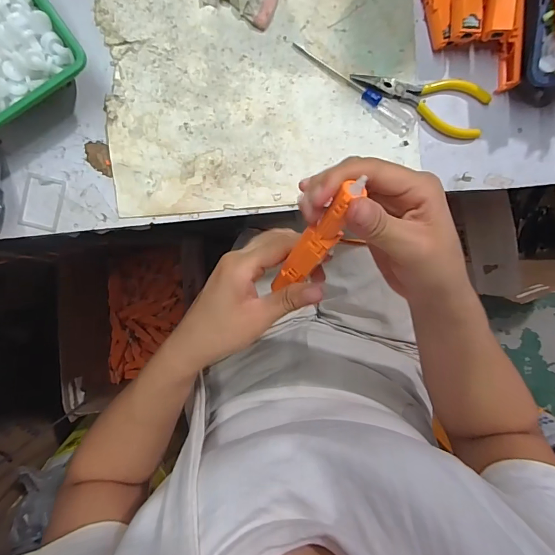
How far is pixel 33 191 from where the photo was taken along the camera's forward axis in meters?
0.32

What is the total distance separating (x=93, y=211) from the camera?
321 mm

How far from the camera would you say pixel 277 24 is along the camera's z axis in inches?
12.61

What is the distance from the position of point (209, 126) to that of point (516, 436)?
1.244ft

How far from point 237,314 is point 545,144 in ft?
1.10

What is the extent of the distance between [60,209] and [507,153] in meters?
0.41

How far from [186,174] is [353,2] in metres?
0.21

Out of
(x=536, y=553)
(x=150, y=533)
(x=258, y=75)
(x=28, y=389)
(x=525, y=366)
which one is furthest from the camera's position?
(x=525, y=366)

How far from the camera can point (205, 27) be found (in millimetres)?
315

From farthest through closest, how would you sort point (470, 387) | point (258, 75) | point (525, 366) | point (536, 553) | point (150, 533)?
point (525, 366) > point (258, 75) > point (470, 387) > point (150, 533) > point (536, 553)

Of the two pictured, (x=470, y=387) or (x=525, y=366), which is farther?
(x=525, y=366)

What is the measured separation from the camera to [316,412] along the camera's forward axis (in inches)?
13.69

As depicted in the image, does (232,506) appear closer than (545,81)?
Yes

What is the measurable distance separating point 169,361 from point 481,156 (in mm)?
335

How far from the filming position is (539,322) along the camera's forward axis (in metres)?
1.08

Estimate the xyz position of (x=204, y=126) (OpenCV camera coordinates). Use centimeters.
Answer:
(-6.4, -13.2, 32.2)

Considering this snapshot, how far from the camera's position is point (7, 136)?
0.31 m

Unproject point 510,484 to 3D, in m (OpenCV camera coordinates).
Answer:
(0.168, 0.150, 0.269)

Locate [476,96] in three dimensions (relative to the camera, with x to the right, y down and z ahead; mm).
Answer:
(183, -167, 342)

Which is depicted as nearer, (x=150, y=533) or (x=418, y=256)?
(x=418, y=256)

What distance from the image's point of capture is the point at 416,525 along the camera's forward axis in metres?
0.21

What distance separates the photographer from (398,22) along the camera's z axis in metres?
0.33

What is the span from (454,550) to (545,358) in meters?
1.12
